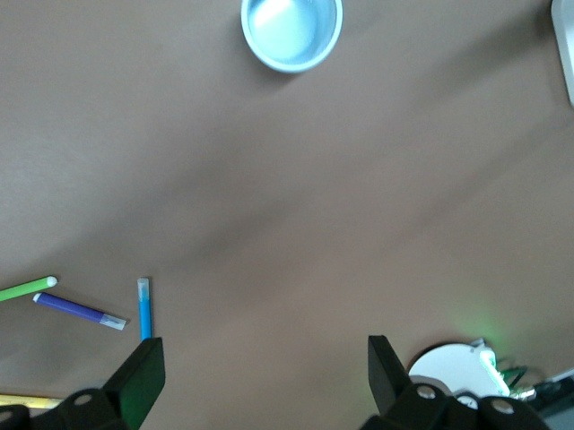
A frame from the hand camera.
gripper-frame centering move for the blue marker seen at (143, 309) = 208 mm to the left / 125 mm down.
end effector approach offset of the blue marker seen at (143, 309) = 356 mm.
